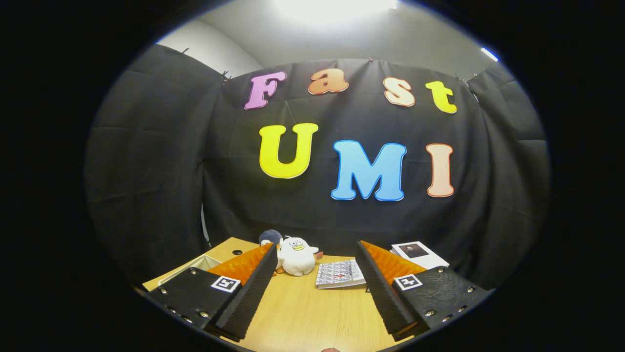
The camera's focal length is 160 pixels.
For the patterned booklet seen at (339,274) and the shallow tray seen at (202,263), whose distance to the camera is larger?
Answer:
The patterned booklet.
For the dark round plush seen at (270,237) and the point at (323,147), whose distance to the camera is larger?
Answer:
The point at (323,147).
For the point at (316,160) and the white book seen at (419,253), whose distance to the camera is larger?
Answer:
The point at (316,160).
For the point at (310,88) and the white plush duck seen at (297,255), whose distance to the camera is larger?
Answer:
The point at (310,88).
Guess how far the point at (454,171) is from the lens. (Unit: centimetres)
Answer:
60.5 cm.
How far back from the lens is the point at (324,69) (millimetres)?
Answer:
783 mm.
